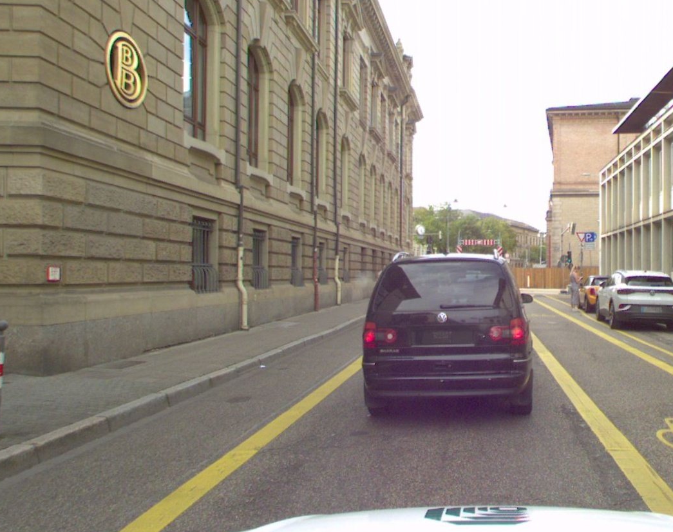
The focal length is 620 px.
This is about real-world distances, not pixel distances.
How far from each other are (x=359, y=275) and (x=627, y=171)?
16991 mm

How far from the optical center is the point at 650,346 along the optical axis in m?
11.8

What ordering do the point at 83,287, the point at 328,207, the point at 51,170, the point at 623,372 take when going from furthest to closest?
1. the point at 328,207
2. the point at 83,287
3. the point at 51,170
4. the point at 623,372

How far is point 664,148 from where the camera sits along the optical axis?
26528 mm

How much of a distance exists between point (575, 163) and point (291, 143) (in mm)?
46791

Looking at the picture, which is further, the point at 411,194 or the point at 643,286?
the point at 411,194

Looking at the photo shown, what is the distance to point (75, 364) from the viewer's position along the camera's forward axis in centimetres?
984

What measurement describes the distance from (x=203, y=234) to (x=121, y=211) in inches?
148

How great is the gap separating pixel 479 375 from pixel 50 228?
6570 mm

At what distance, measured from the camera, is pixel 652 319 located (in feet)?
49.3

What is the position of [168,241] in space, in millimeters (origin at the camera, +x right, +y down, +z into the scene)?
(-3036, -457, 12839)

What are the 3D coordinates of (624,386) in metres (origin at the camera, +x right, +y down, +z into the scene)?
(3.76, 1.57, 7.58)

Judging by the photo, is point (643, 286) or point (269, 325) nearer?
point (643, 286)

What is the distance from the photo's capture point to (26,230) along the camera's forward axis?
30.7ft

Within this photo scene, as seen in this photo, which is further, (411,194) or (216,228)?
(411,194)

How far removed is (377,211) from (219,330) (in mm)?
23444

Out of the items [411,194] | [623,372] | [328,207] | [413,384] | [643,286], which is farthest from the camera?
[411,194]

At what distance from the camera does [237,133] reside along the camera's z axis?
632 inches

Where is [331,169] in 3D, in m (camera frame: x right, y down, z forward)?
(0.00, -3.89, 26.17)

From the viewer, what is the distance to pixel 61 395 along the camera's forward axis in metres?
8.01

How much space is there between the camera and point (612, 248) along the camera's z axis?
124ft

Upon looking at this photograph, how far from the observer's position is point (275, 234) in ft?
61.8

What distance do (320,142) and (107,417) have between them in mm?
19729
